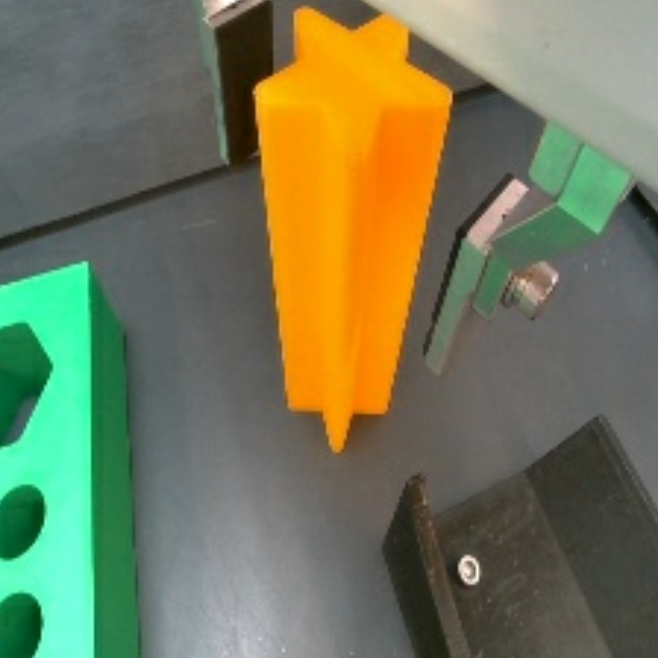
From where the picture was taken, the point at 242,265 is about 11.4 inches away.
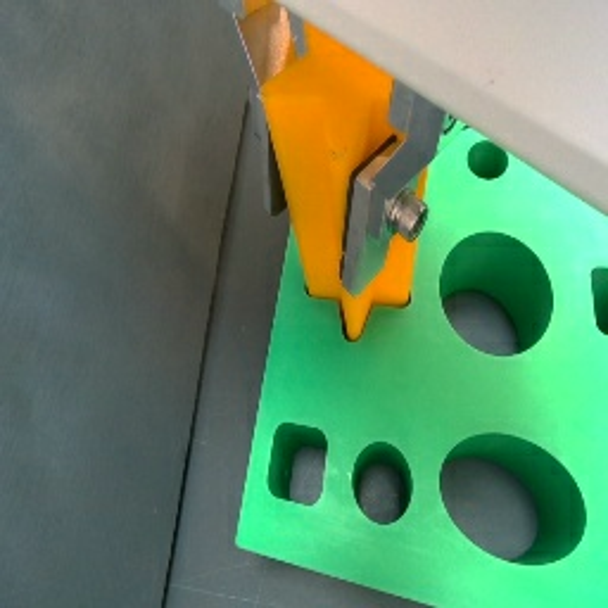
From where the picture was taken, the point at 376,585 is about 6.1 inches away.
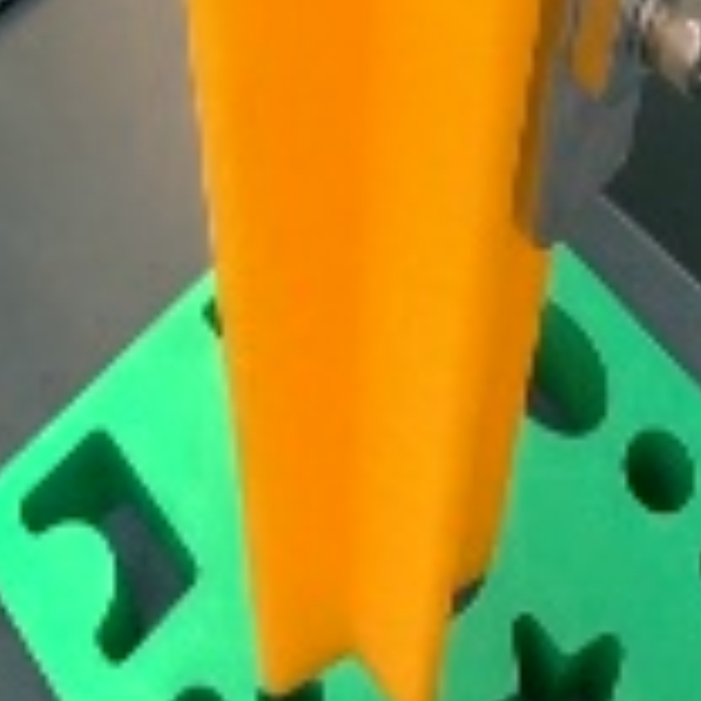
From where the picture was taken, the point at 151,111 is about 20.5 inches away.
